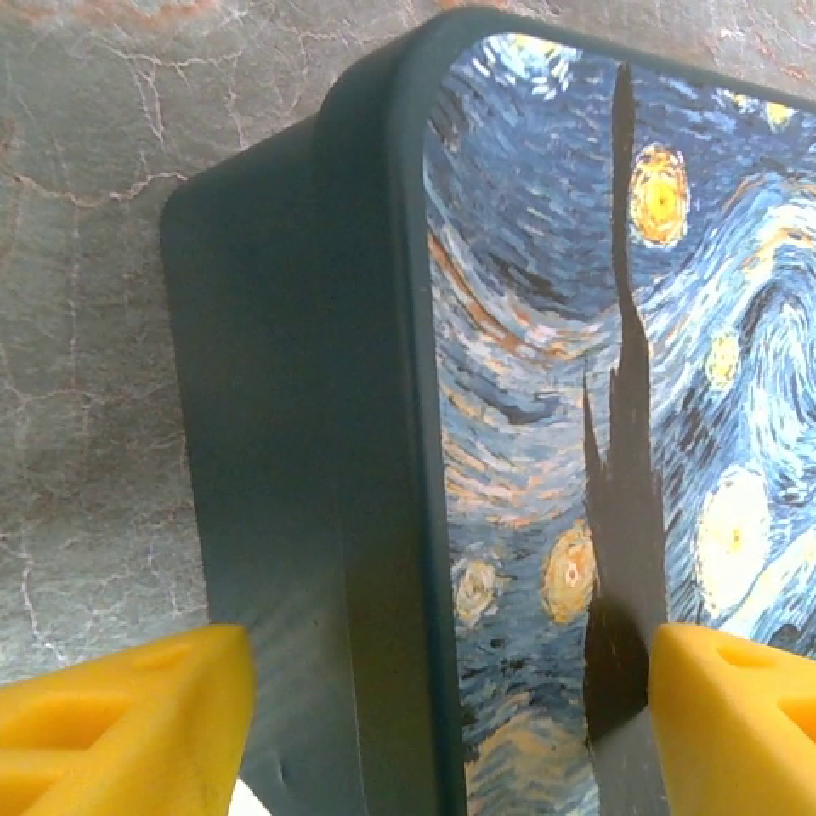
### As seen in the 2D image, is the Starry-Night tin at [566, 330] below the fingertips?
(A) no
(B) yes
A

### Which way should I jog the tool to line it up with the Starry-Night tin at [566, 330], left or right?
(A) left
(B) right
B

